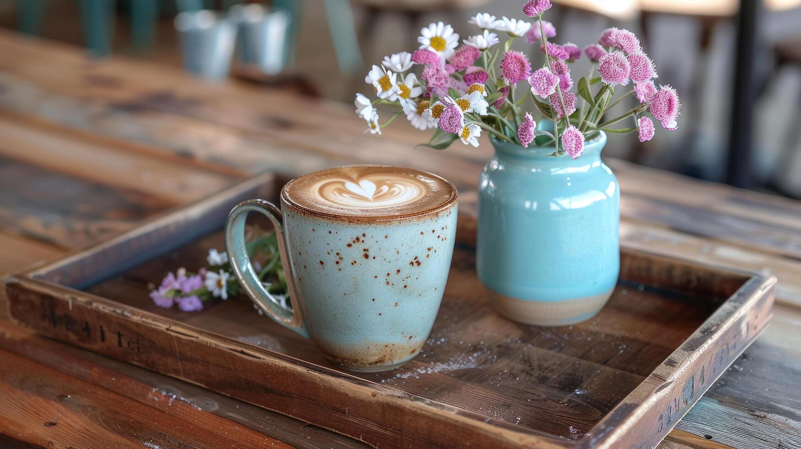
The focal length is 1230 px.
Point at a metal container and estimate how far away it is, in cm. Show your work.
Pixel: (207, 42)
Endpoints: (196, 10), (218, 79)
Size in pixels = sqrt((218 - 196)**2 + (79 - 10)**2) = 72 px
Physical size ~ 11.0 cm
Depth = focal length * physical size / size in pixels = 1230 * 11.0 / 72 = 187.9 cm
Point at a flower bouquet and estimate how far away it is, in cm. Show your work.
Pixel: (222, 277)
Endpoints: (151, 298), (280, 260)
Size in pixels = sqrt((280 - 151)**2 + (298 - 260)**2) = 134 px
Physical size ~ 7.7 cm
Depth = focal length * physical size / size in pixels = 1230 * 7.7 / 134 = 70.7 cm
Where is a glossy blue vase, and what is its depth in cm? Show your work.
Pixel: (548, 232)
Endpoints: (543, 123), (551, 324)
Size in pixels = sqrt((551 - 543)**2 + (324 - 123)**2) = 201 px
Physical size ~ 10.8 cm
Depth = focal length * physical size / size in pixels = 1230 * 10.8 / 201 = 66.1 cm
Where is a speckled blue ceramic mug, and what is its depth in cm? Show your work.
Pixel: (356, 260)
Endpoints: (231, 261), (449, 258)
Size in pixels = sqrt((449 - 231)**2 + (261 - 258)**2) = 218 px
Physical size ~ 10.8 cm
Depth = focal length * physical size / size in pixels = 1230 * 10.8 / 218 = 60.9 cm
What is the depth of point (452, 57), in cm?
63.1
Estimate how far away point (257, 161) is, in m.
0.983
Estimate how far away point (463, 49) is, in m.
0.629
